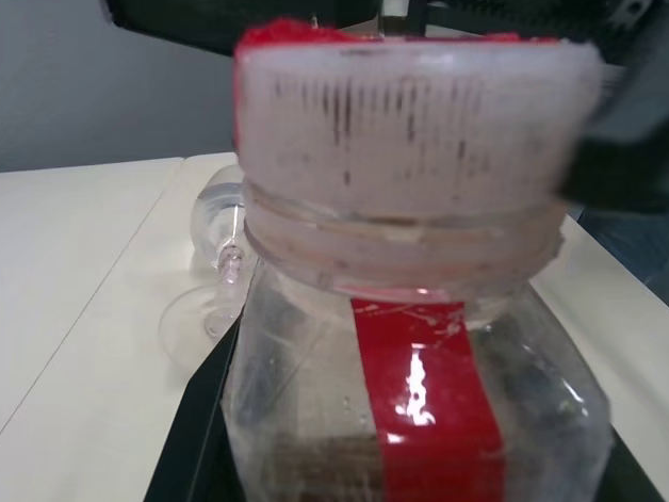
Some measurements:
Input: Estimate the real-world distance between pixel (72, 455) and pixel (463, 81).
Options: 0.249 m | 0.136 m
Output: 0.249 m
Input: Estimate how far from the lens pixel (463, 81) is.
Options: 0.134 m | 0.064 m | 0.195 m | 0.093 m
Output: 0.064 m
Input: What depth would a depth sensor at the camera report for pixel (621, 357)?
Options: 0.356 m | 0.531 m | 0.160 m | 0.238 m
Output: 0.238 m
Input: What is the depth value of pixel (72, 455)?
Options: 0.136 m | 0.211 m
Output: 0.211 m
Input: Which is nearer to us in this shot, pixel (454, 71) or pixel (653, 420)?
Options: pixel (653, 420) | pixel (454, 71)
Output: pixel (454, 71)
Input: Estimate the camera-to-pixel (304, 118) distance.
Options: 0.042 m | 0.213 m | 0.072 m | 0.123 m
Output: 0.072 m
